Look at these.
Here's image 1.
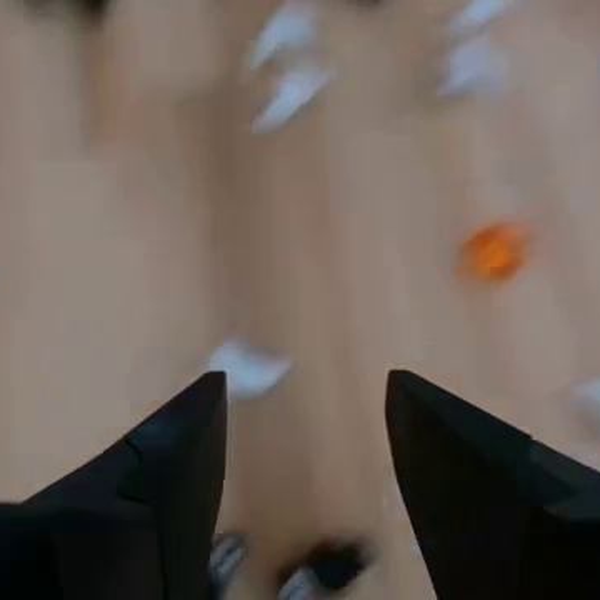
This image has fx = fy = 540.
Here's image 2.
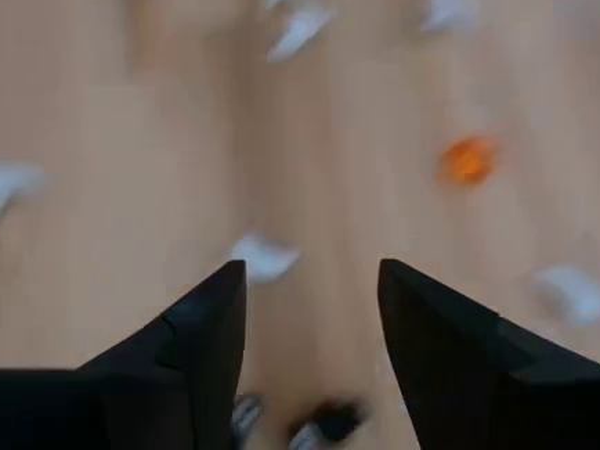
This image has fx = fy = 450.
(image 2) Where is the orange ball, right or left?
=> right
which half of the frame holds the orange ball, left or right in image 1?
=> right
